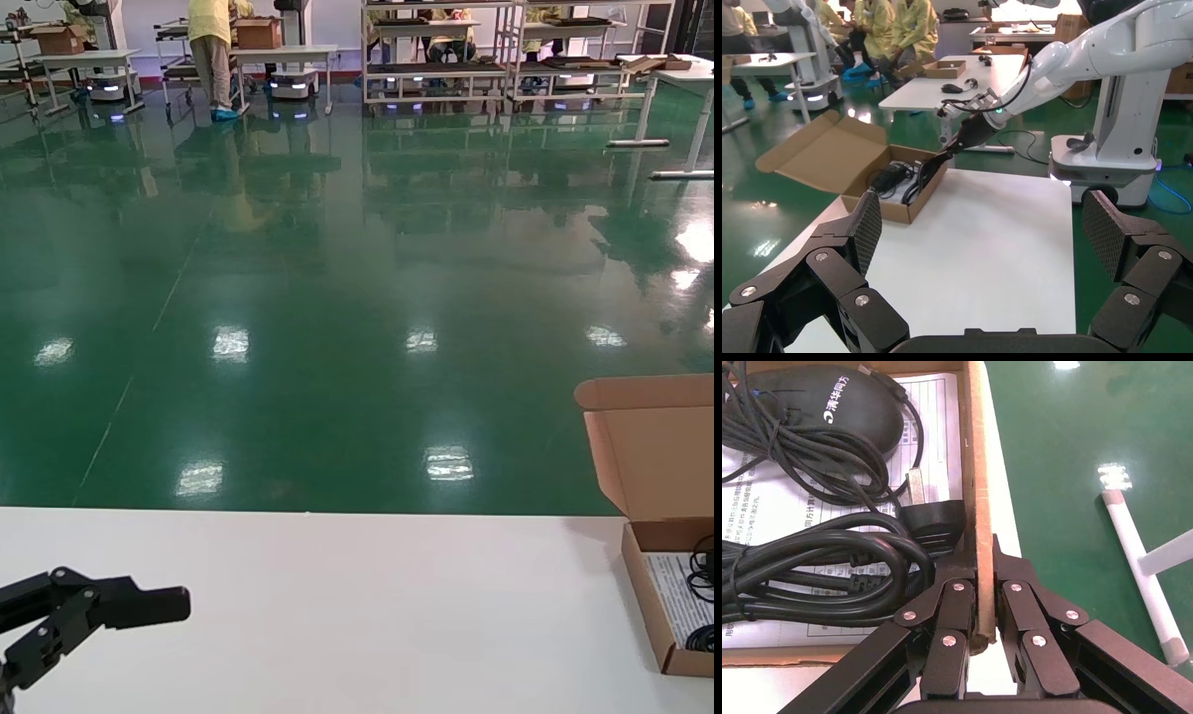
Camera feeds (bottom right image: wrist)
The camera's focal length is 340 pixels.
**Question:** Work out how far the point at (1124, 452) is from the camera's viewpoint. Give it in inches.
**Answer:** 41.0in

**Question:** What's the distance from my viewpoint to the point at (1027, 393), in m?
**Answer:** 1.086m

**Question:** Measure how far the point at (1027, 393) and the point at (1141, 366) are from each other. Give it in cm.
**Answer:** 46.7cm

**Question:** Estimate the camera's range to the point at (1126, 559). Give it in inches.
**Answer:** 35.6in

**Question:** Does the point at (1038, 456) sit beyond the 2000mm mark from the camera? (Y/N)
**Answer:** N

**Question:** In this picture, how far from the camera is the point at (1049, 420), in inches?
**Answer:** 41.6in

